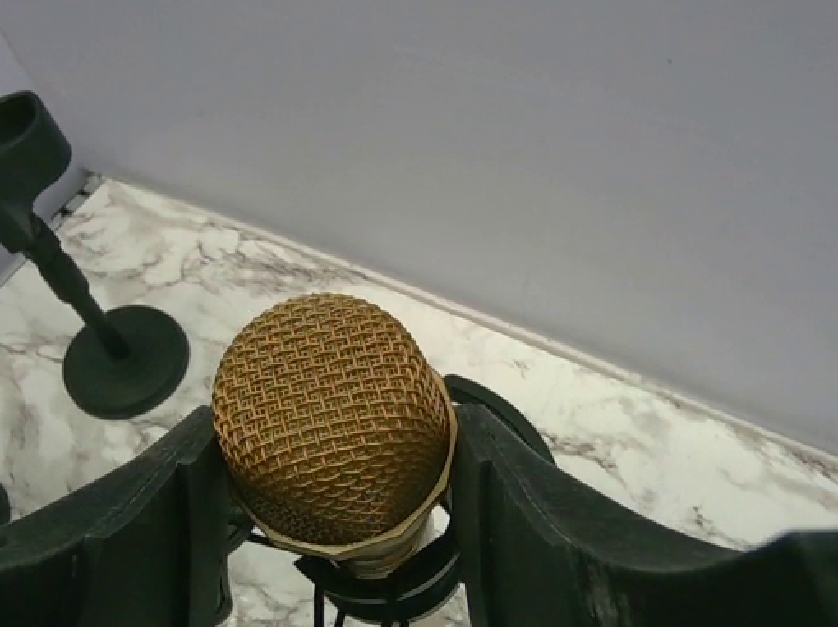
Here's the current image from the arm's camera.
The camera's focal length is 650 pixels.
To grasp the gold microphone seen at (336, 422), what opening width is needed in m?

Something like 0.050 metres.

